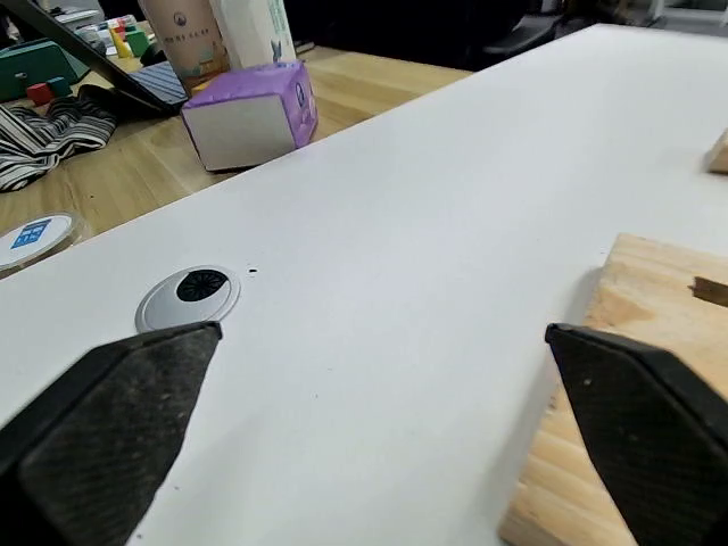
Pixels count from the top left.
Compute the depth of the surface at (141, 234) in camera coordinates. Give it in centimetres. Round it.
27 centimetres.
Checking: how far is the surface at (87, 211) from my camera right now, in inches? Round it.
13 inches.
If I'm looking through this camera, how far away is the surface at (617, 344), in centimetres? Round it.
7 centimetres.
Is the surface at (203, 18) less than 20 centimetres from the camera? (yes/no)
No.
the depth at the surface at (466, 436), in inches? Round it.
5 inches.
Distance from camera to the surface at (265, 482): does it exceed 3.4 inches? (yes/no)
Yes.
